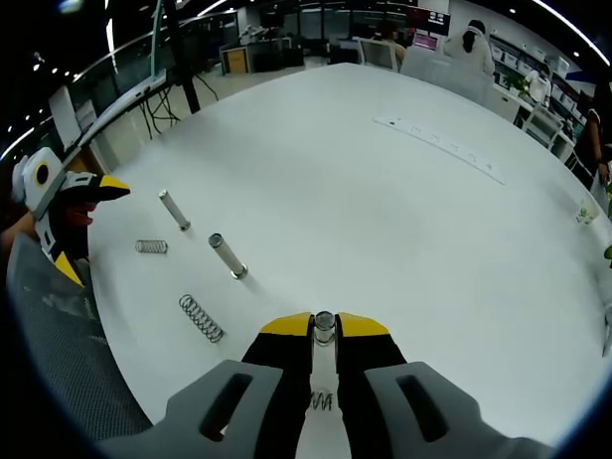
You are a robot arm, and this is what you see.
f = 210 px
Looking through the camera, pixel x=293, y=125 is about 37.2 centimeters away.
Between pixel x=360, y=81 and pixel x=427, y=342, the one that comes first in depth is pixel x=427, y=342.
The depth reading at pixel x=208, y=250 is 21.5 centimeters.
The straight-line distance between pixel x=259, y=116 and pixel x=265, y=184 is 24.5 centimeters.
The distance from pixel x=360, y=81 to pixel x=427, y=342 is 75.4 centimeters.
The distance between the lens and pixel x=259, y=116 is 41.6 centimeters.
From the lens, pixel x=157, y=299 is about 18.0 centimeters away.
